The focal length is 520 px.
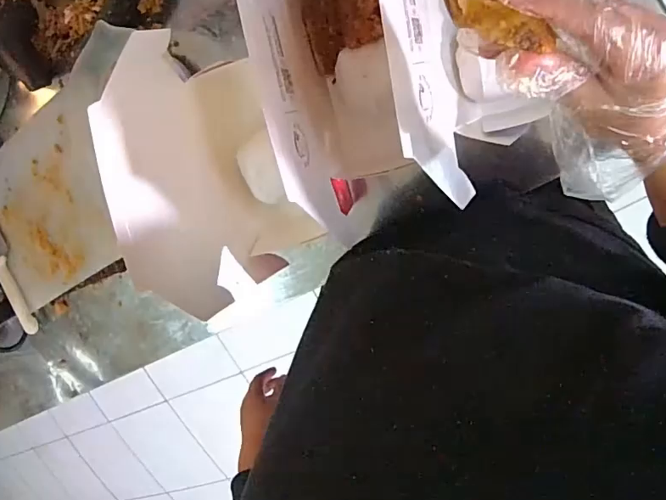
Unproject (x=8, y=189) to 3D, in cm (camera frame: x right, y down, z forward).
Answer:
(-50.2, -7.5, 67.7)

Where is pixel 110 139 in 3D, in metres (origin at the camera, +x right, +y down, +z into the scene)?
(-0.200, -0.089, 0.424)

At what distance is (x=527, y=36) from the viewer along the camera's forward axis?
0.197 metres

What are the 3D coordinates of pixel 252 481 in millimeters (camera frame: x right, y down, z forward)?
(-53, 133, 281)

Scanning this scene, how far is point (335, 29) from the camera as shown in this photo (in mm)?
477

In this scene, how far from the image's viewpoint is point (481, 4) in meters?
0.202

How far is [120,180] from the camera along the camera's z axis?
43.8cm

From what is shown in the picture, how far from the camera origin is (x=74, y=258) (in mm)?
672

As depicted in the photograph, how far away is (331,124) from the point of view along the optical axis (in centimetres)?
50.0

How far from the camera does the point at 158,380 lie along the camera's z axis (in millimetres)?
1877

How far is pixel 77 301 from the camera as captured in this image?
721mm

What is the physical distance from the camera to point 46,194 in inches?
25.97
